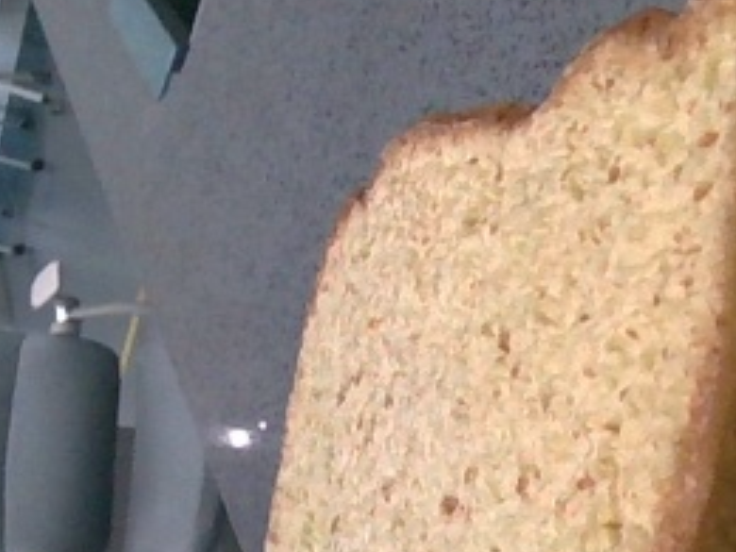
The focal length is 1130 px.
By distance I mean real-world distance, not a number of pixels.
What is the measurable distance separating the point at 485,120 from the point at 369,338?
0.04m

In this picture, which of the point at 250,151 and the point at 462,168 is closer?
the point at 462,168

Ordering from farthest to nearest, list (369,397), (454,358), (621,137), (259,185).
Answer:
(259,185) > (369,397) > (454,358) > (621,137)

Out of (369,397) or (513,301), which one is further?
(369,397)

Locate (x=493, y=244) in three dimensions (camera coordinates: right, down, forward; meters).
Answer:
(0.014, -0.003, 0.122)

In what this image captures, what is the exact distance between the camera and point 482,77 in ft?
1.17

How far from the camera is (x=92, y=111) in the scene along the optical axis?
3.025 ft

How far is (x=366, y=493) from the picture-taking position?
145 millimetres

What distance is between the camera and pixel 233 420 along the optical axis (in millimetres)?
515

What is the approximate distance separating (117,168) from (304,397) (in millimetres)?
665

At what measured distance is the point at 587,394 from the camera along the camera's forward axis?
0.304 feet

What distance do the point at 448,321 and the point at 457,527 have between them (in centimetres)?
2.5

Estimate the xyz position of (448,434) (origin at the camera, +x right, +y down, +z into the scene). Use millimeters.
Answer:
(9, 18, 123)

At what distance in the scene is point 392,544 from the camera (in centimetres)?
13.4

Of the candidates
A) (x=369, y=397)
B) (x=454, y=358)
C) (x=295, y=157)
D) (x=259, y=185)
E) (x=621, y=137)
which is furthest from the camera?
(x=259, y=185)

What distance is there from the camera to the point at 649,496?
3.13 inches

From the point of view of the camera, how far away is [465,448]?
0.388 ft

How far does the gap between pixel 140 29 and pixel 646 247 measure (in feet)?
2.35

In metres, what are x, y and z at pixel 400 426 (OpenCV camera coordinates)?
(0.004, 0.019, 0.139)

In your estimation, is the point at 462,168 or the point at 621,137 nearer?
the point at 621,137

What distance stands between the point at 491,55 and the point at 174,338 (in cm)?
32.6

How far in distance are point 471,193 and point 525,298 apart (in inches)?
0.97

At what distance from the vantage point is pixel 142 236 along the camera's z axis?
728 mm
